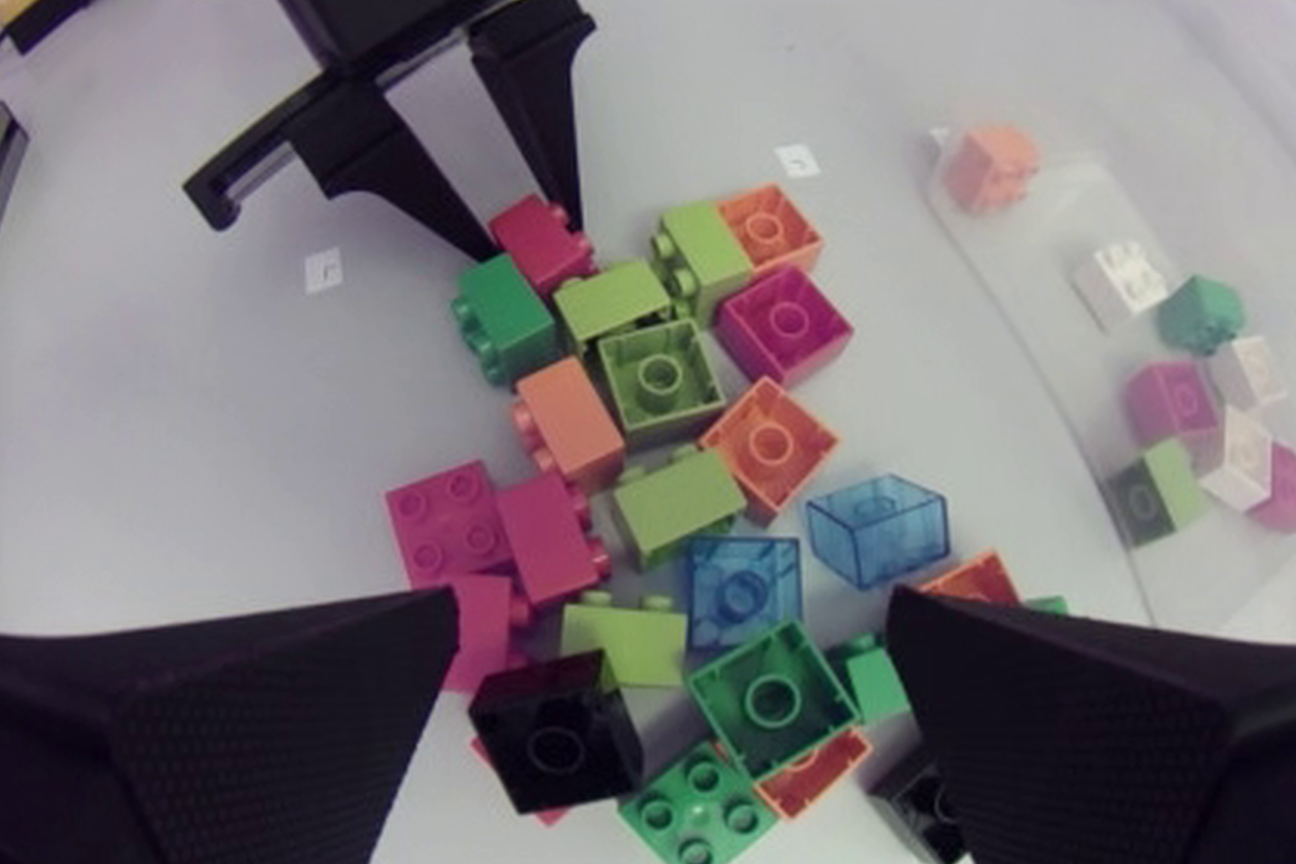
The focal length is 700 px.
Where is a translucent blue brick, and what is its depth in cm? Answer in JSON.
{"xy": [742, 569], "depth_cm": 19.1}
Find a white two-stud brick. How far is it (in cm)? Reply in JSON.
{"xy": [1118, 279], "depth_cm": 18.8}
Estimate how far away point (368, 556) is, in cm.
20.2
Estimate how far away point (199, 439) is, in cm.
21.0
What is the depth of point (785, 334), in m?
0.22
